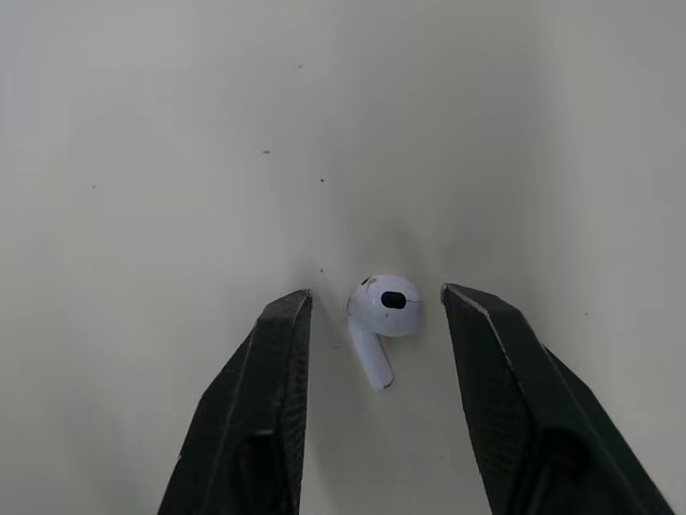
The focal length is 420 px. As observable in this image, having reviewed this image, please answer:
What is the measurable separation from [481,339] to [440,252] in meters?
0.03

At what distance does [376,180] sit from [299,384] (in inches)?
1.99

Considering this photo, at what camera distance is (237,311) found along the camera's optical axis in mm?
105

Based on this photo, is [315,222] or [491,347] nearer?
[491,347]

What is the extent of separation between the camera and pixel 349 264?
105 millimetres

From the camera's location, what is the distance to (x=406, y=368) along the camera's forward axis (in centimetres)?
10.8

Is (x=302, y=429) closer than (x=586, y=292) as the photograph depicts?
Yes

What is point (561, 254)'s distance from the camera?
0.348 feet

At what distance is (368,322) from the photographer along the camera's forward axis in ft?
0.34

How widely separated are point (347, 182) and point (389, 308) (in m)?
0.03

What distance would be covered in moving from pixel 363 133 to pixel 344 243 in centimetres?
2.6

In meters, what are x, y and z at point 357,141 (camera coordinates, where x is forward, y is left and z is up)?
(0.099, -0.003, 0.028)

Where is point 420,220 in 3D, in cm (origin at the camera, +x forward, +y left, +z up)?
(10.2, -1.8, 1.0)

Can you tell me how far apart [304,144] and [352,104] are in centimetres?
1.4

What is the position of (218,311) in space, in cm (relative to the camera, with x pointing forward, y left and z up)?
(10.5, 3.2, -1.3)

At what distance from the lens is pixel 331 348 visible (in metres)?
0.11

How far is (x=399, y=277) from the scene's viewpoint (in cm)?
10.5

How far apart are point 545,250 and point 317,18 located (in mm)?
78

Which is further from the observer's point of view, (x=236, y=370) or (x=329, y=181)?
(x=329, y=181)

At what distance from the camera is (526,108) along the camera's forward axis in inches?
3.92

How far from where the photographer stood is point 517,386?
0.06m
